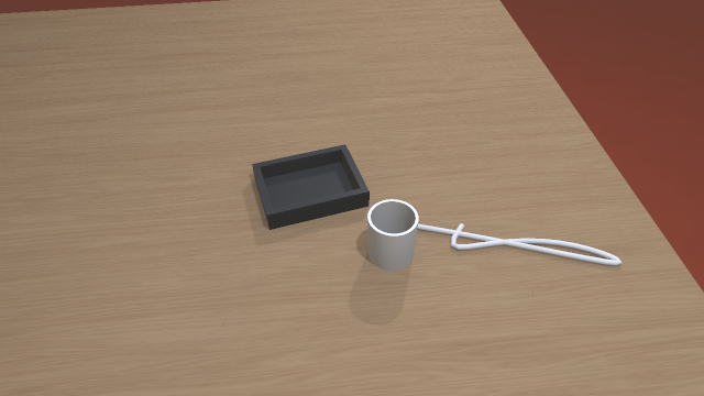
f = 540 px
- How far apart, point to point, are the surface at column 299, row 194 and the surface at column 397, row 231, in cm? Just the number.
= 10.0
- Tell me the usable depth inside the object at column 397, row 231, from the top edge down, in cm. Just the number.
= 3.9
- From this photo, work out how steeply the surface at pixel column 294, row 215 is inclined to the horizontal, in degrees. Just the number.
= 89
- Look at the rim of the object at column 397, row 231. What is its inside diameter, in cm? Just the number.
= 3.4
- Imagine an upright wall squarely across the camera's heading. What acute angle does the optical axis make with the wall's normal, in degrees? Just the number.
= 44
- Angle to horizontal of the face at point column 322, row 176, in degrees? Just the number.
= 0
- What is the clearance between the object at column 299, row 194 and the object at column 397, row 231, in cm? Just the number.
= 3.8
